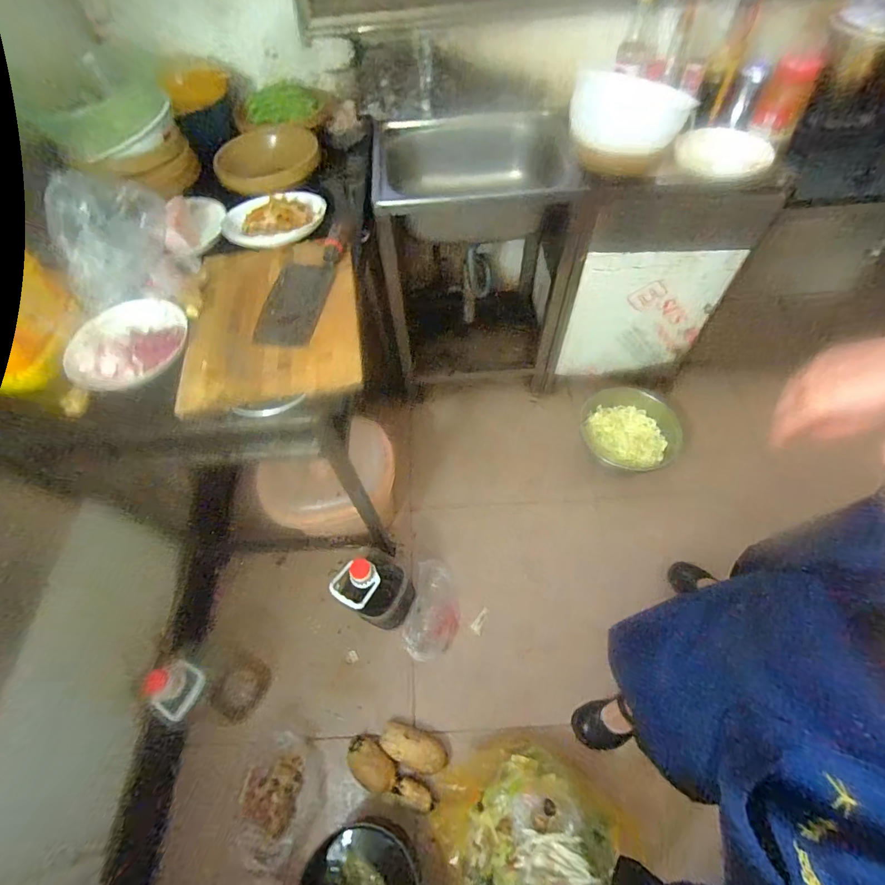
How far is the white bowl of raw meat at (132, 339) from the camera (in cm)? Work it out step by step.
Opposite edges: (67, 378), (185, 314)
Physical size ≈ 21.9 cm
Size in the image = √((185 - 67)² + (378 - 314)²) = 134 px
Focal length ≈ 430 px
Distance = focal length × physical size / size in the image = 430 × 21.9 / 134 = 70.3 cm
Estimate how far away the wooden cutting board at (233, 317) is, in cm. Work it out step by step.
Opposite edges: (183, 356), (362, 356)
Physical size ≈ 30.2 cm
Size in the image = 362 - 183 = 179 px
Distance = focal length × physical size / size in the image = 430 × 30.2 / 179 = 72.5 cm
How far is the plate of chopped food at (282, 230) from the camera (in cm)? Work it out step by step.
Opposite edges: (221, 231), (326, 212)
Physical size ≈ 20.9 cm
Size in the image = √((326 - 221)² + (231 - 212)²) = 107 px
Distance = focal length × physical size / size in the image = 430 × 20.9 / 107 = 84.0 cm
